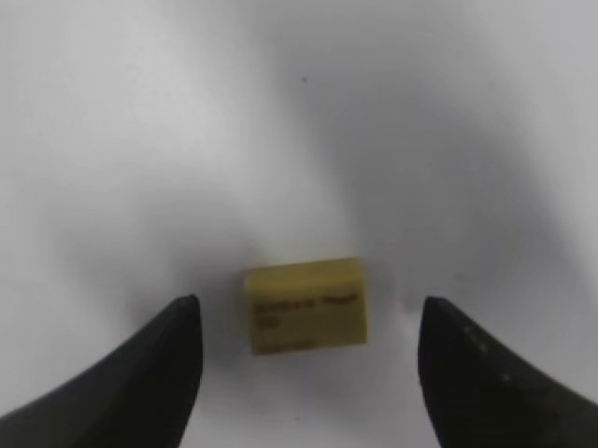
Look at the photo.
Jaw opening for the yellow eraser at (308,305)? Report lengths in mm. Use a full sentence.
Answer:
The yellow eraser at (308,305) measures 31 millimetres across.
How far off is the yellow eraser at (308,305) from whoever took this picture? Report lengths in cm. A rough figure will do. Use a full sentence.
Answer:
The camera sees the yellow eraser at (308,305) at a depth of 12 centimetres.
